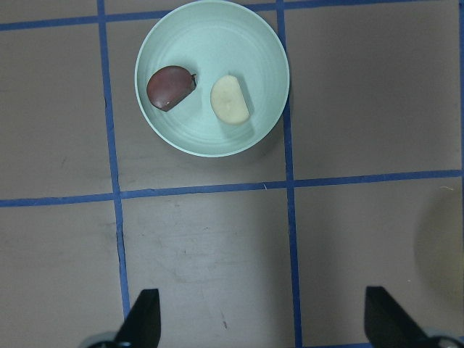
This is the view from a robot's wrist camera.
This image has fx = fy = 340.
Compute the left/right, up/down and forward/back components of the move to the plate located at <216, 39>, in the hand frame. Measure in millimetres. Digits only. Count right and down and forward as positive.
-36, -208, 313

